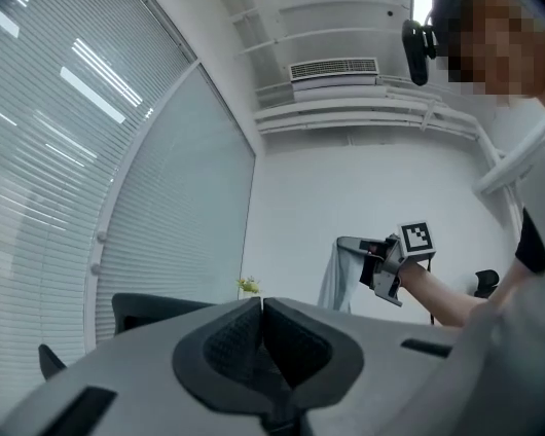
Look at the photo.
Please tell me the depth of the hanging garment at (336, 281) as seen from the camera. 32.4 centimetres
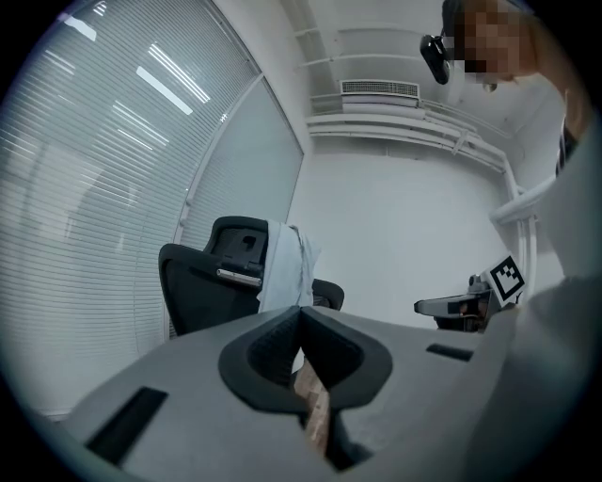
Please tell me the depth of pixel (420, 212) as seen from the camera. 146.3 centimetres
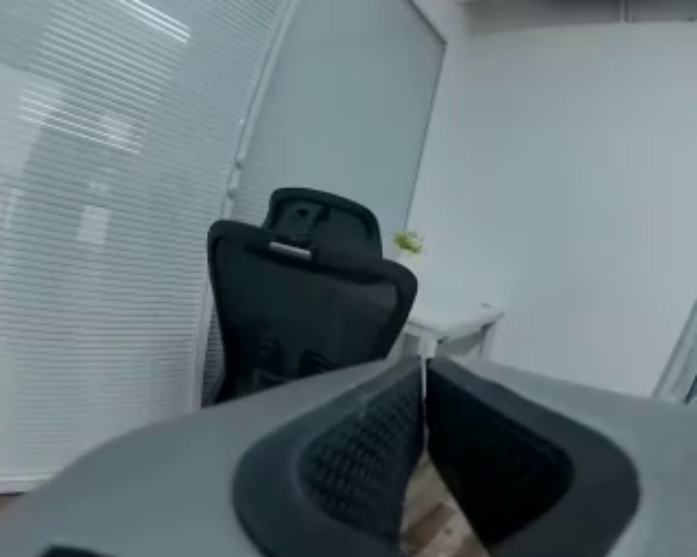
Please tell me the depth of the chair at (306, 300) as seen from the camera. 79.1 centimetres
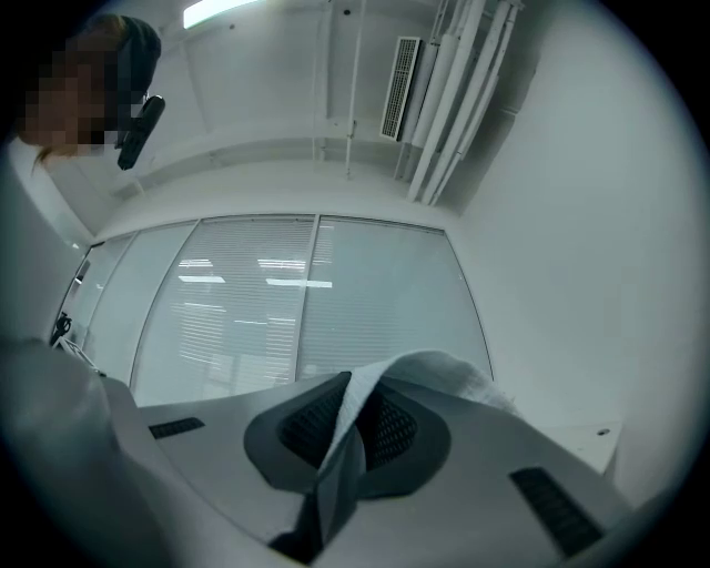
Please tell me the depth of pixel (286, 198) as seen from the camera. 136.0 centimetres
